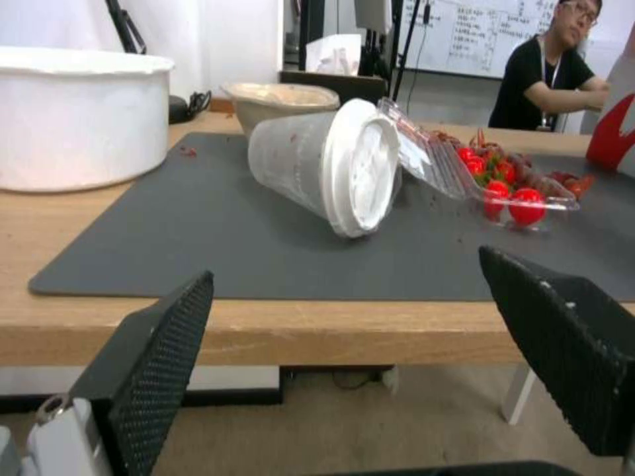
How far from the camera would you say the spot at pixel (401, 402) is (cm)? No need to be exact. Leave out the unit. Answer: 118
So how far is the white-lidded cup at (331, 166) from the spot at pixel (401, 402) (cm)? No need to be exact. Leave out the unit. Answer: 109
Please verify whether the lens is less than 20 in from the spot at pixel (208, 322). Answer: Yes.
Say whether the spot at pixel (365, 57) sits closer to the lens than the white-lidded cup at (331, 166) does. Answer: No.
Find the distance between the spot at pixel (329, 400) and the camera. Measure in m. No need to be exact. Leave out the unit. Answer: 1.16
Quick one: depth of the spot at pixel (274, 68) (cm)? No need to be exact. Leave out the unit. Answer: 74
